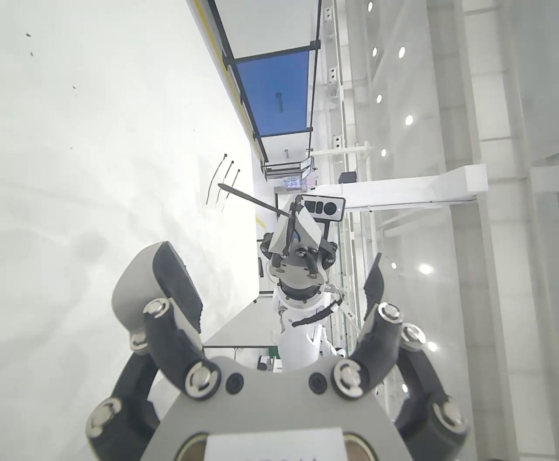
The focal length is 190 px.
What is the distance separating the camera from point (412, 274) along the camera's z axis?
365.9cm

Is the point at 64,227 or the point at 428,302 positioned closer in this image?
the point at 64,227

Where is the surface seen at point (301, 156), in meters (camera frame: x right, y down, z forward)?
(0.387, -1.069, 2.671)

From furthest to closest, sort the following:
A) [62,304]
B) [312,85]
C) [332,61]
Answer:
[332,61] > [312,85] > [62,304]

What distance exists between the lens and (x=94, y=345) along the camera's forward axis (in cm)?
15.8

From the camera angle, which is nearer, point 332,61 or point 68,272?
point 68,272

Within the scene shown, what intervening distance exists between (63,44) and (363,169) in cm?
453.8

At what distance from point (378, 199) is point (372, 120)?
7.204ft

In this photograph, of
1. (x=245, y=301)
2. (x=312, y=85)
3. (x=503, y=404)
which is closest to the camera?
(x=245, y=301)

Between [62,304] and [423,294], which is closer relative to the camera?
[62,304]

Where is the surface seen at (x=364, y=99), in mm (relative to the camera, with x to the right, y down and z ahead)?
(1926, -2849, 4111)

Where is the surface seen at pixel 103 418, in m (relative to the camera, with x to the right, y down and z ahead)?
(-0.054, 0.058, 0.062)

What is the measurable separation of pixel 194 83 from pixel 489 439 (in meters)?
4.986

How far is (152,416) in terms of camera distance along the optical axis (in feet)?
0.229

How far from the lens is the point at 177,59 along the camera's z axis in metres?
0.286

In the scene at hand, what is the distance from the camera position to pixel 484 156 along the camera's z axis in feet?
8.477

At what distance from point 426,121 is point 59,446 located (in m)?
4.442

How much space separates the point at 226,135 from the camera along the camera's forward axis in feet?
1.539

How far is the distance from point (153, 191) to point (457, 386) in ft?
15.462

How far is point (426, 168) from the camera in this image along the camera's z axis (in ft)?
10.535

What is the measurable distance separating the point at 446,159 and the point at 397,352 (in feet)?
13.567

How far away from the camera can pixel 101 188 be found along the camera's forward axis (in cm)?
16.9

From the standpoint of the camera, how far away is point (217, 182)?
41.1cm
